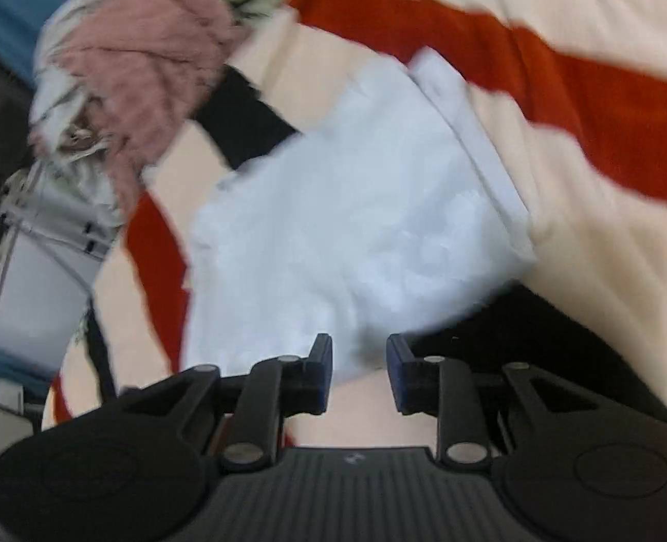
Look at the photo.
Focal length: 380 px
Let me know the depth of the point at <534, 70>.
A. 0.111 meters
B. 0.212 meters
B
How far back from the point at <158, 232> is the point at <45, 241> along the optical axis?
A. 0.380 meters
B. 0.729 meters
B
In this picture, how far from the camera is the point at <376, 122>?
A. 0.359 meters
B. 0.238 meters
B
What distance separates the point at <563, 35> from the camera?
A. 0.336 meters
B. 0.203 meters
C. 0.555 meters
B
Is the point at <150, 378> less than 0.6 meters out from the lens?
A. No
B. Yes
B
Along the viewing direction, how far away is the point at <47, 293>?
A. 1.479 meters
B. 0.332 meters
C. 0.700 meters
A
